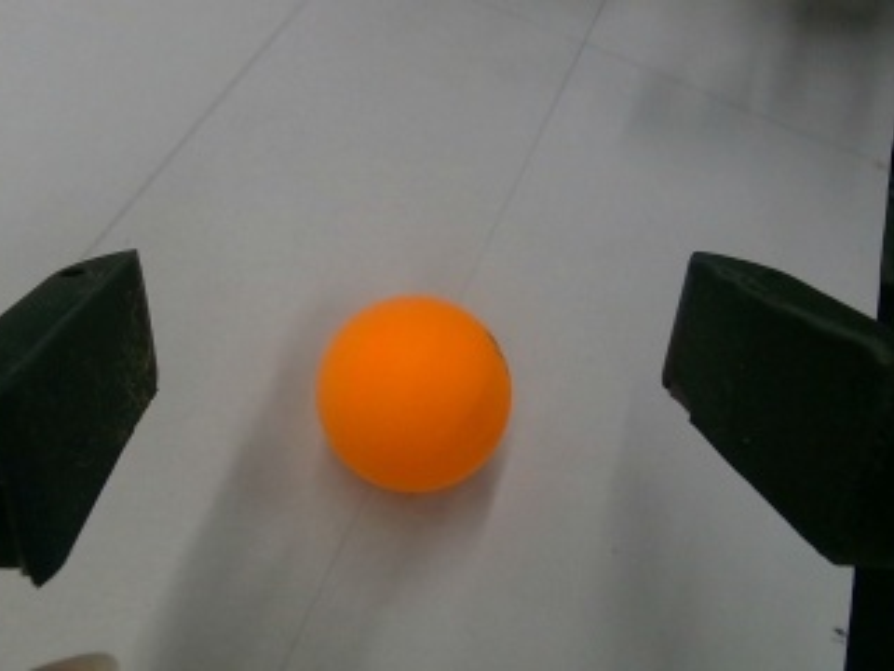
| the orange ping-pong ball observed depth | 110 mm |
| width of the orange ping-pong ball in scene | 37 mm |
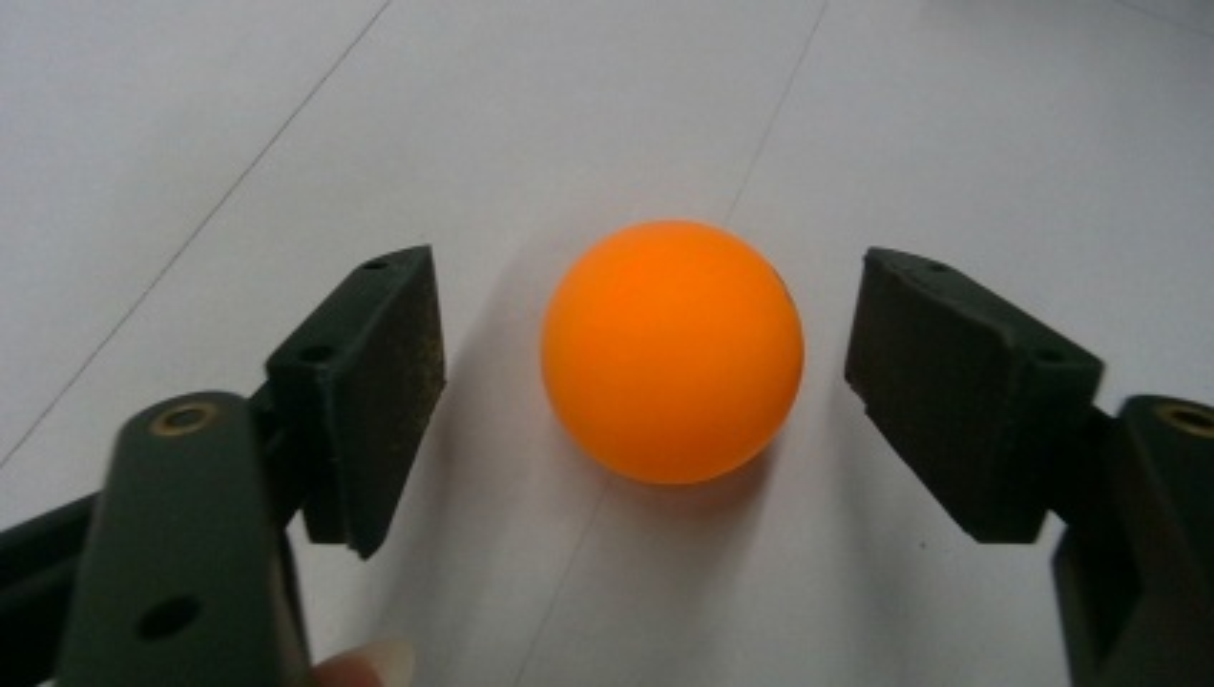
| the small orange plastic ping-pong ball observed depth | 80 mm |
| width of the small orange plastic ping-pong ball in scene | 37 mm |
